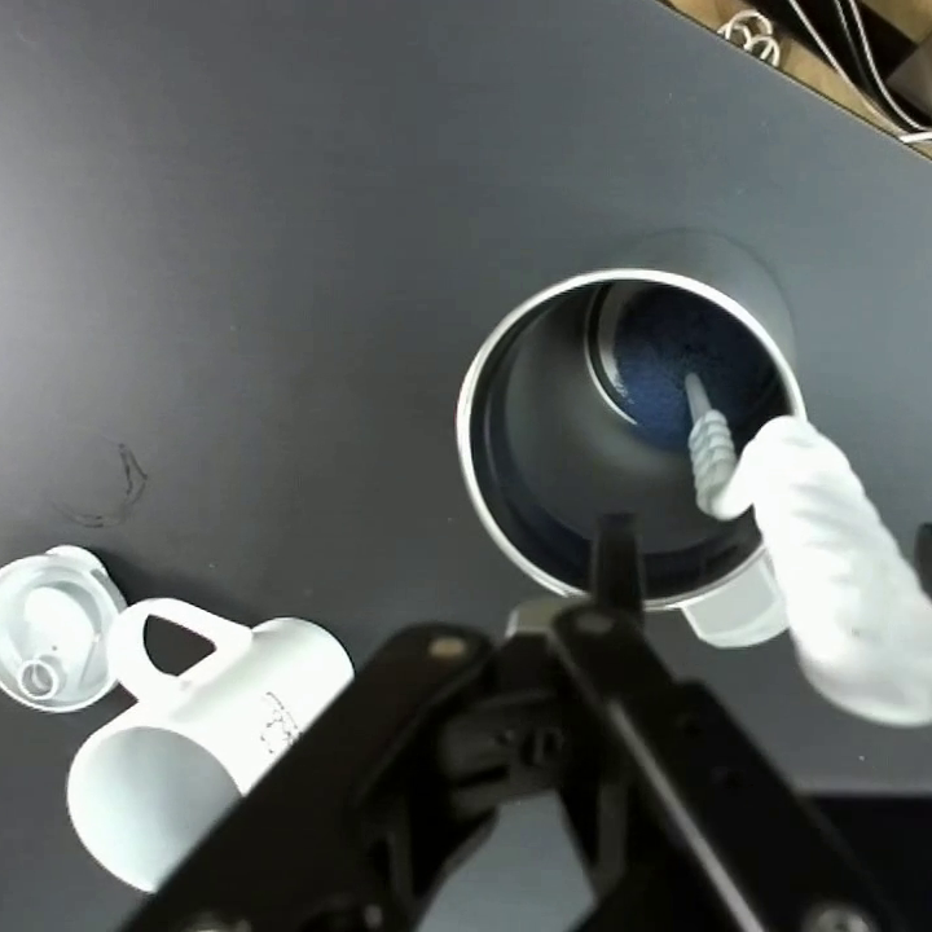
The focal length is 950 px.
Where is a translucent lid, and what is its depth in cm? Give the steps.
Pixel: (48, 603)
Edges: (36, 707), (57, 546)
Span in pixels = sqrt((57 - 36)^2 + (707 - 546)^2) = 162 px
Real span ≈ 9.2 cm
Depth = focal length * real span / span in pixels = 950 * 9.2 / 162 = 54.0 cm
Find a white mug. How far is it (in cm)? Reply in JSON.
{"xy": [168, 765], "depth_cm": 44.4}
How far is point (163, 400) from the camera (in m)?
0.490
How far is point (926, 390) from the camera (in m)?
0.436
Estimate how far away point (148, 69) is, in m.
0.447
